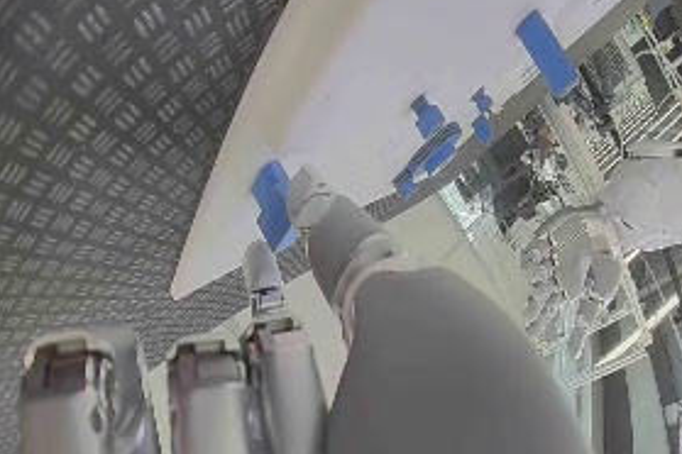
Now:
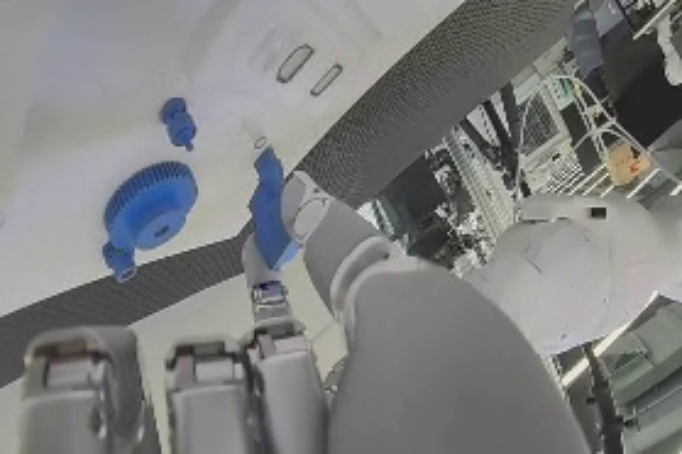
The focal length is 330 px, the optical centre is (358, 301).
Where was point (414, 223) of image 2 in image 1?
[499, 171]
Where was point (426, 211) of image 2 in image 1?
[512, 158]
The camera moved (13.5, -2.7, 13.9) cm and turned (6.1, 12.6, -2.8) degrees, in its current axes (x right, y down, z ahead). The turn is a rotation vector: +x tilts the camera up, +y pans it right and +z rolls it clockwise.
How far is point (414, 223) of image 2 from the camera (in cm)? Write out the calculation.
Same point in image 1: (499, 171)
Lens distortion: too large to triangulate
Depth by eye ≈ 188.8 cm
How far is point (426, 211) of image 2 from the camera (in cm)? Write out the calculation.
Same point in image 1: (512, 158)
Lens distortion: too large to triangulate
Depth by eye ≈ 183.0 cm
